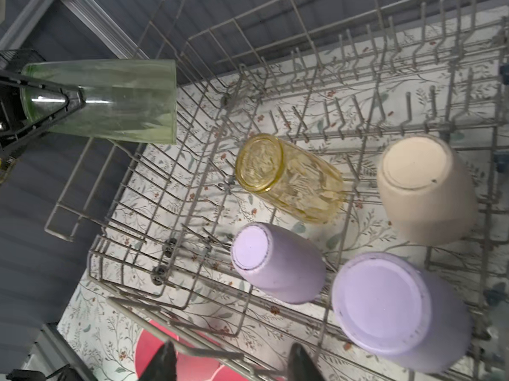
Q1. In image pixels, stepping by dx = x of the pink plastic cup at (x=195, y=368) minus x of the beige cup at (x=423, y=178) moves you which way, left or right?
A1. left

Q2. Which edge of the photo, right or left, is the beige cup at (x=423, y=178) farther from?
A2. left

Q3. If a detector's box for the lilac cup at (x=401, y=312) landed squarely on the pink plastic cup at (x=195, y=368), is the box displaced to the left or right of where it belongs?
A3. left

